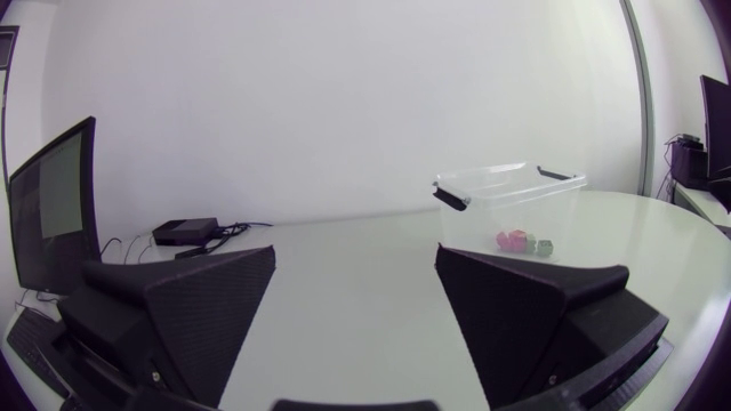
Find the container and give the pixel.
(511,206)
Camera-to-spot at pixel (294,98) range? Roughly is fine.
~0.74 meters
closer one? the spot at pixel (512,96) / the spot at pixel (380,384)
The spot at pixel (380,384)
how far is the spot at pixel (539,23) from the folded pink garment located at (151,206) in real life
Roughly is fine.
Folded pink garment not visible
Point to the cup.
Not visible
